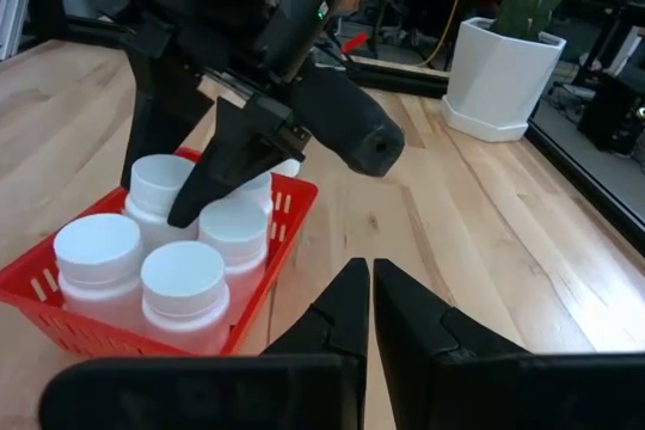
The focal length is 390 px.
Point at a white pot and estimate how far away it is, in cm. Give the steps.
Location: (504, 66)
Edge pixels: (486, 140), (512, 38)
Size in the image = √((512 − 486)² + (140 − 38)²) = 105 px
True size ≈ 13.7 cm
Depth = focal length × true size / size in the image = 390 × 13.7 / 105 = 50.9 cm
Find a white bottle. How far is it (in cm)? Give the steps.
Location: (185, 296)
Edge pixels: (143, 298), (229, 298)
Size in the image = 229 − 143 = 86 px
True size ≈ 3.7 cm
Depth = focal length × true size / size in the image = 390 × 3.7 / 86 = 16.8 cm
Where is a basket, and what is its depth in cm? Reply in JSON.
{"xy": [24, 286], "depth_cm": 17.9}
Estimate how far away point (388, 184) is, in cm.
41.2
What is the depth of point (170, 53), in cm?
20.5
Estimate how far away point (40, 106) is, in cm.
41.1
